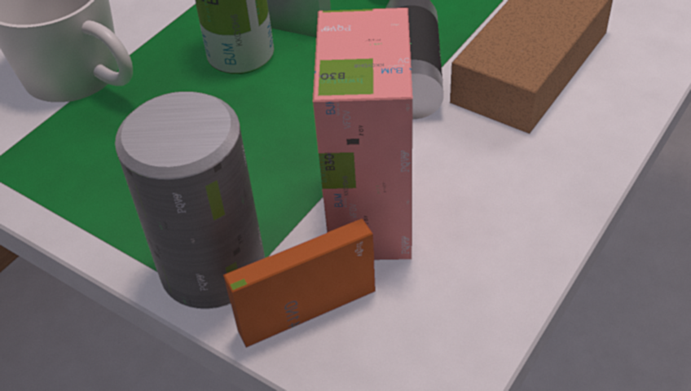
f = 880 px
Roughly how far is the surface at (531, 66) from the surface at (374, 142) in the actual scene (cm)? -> 18.7
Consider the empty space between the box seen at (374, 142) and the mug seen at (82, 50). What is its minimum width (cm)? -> 16.1
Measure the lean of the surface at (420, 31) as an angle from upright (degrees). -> 71
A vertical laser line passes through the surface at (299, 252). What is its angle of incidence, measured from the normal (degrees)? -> 0
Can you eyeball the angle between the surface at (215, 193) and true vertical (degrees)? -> 0
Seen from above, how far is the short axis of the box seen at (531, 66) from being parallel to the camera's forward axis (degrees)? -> 56
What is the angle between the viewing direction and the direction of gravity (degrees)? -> 43
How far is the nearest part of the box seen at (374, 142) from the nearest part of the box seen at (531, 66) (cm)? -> 7.4
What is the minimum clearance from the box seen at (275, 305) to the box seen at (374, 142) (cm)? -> 1.2
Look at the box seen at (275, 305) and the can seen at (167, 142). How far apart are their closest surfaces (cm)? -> 1.7
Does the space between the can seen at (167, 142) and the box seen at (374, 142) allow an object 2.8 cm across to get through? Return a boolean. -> True
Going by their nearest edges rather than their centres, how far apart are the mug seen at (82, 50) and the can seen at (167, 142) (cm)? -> 13.5
